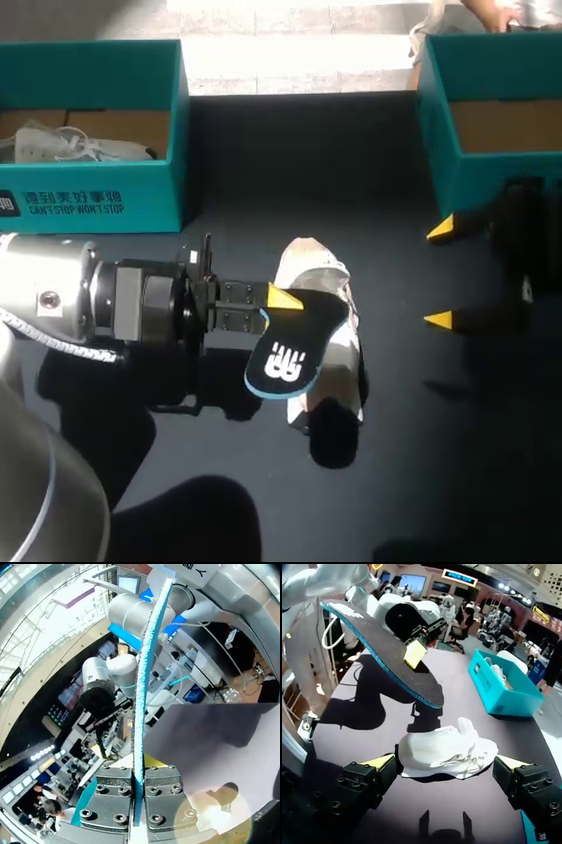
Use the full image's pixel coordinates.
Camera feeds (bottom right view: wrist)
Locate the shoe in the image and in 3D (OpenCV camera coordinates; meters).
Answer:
[446,750], at (0.050, 0.098, 0.275)

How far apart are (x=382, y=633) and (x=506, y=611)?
16.676 ft

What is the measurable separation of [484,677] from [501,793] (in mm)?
492

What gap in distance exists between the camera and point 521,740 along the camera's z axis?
44.3 centimetres

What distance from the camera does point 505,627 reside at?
304.5cm

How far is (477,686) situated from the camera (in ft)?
2.087

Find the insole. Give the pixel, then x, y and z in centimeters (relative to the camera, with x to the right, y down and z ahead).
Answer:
(385, 655), at (-4.3, -5.5, 14.8)

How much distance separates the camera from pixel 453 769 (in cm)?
29.7

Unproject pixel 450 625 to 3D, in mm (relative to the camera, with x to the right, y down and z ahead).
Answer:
(493, -1530, 2302)

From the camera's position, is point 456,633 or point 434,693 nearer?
point 434,693

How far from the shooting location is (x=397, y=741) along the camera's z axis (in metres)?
0.384

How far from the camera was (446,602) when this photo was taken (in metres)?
3.700

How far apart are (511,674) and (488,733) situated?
0.531m

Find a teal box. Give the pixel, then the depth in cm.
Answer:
(501,686), 44.7 cm

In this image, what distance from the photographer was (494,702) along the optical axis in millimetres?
485

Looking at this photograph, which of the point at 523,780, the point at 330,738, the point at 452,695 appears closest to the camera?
the point at 523,780

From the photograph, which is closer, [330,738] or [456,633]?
[330,738]

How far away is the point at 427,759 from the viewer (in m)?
0.270

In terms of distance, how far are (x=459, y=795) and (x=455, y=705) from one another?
1.119 feet

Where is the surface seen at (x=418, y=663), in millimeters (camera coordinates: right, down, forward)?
(-6, -64, 209)
